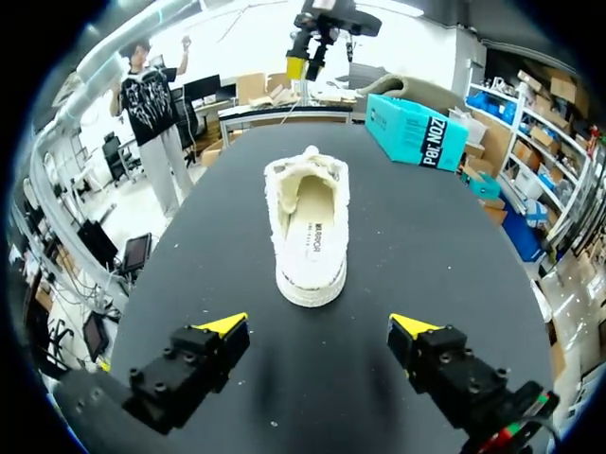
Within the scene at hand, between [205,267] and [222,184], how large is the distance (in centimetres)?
21.3

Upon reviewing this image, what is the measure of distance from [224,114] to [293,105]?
0.512 meters

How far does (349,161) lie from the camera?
443mm

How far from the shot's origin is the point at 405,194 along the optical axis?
1.163 ft

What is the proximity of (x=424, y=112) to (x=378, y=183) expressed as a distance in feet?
1.571

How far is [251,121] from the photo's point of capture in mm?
1216

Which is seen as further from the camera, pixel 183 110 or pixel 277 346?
pixel 183 110

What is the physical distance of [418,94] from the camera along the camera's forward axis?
48.47 inches

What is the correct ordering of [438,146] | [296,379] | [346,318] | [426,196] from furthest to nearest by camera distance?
1. [438,146]
2. [426,196]
3. [346,318]
4. [296,379]

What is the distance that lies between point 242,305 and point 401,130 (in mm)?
480

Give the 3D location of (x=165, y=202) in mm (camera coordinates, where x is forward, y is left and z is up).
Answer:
(1415, 1382, 355)

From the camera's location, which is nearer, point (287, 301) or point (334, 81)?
point (287, 301)

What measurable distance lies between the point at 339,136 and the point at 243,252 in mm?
514

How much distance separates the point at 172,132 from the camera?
117.9 cm

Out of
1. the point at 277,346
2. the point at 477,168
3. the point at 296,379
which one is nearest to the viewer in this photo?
the point at 296,379

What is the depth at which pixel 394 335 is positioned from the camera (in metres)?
0.094

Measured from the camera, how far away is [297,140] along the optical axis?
0.545m

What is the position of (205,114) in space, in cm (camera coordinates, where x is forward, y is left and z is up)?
(191.2, 143.8, 165.8)

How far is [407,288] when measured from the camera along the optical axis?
21.5 centimetres

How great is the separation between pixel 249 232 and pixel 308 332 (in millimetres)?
167

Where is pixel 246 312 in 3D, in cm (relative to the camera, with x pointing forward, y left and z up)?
(19.5, 7.4, -7.7)

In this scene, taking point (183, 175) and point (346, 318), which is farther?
point (183, 175)

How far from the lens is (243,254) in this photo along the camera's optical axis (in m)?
0.250
